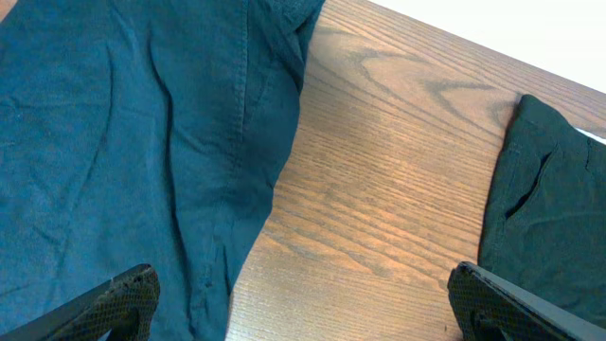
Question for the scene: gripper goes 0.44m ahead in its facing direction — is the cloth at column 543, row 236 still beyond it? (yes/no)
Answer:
No
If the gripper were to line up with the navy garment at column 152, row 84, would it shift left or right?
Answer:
left
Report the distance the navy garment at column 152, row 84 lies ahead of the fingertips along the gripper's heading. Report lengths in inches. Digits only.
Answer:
7.5
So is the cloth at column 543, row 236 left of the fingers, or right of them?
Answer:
right
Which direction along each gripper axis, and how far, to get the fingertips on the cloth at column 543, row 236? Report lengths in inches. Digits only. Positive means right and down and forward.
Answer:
(11.9, 6.8, 9.4)
